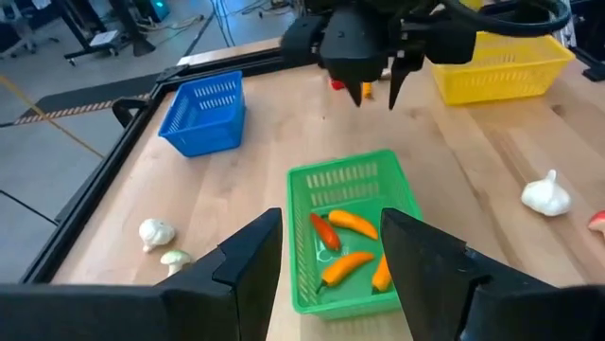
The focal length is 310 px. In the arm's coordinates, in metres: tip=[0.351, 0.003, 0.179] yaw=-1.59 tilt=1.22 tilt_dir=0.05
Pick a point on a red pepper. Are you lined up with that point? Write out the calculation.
Red pepper: pixel (326, 232)
Spot straight below the gripper: below the picture
Offset right in the picture ≈ -0.021 m
Offset up in the picture ≈ 0.127 m
Picture right, in the arm's axes = (cos(yaw), sin(yaw)) = (cos(-1.59), sin(-1.59)) = (-0.019, -1.000)
Picture up, in the arm's axes = (-sin(yaw), cos(yaw)) = (1.000, -0.019)
Move = offset right · picture right + offset up · picture up = -0.021 · (-0.019, -1.000) + 0.127 · (1.000, -0.019) = (0.127, 0.019) m
Target = tip + move = (0.351, 0.003) + (0.127, 0.019) = (0.478, 0.022) m
Distance to move = √(0.127² + 0.019²) = 0.128 m
Lined up (within 0.02 m)? 0.128 ≥ 0.02, so no
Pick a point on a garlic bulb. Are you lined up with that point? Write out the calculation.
Garlic bulb: pixel (544, 197)
Spot straight below the gripper: below the picture
Offset right in the picture ≈ 0.183 m
Offset up in the picture ≈ 0.126 m
Picture right, in the arm's axes = (cos(yaw), sin(yaw)) = (cos(-1.59), sin(-1.59)) = (-0.019, -1.000)
Picture up, in the arm's axes = (-sin(yaw), cos(yaw)) = (1.000, -0.019)
Move = offset right · picture right + offset up · picture up = 0.183 · (-0.019, -1.000) + 0.126 · (1.000, -0.019) = (0.123, -0.185) m
Target = tip + move = (0.351, 0.003) + (0.123, -0.185) = (0.474, -0.182) m
Distance to move = √(0.123² + (-0.185)²) = 0.222 m
Lined up (within 0.02 m)? 0.222 ≥ 0.02, so no
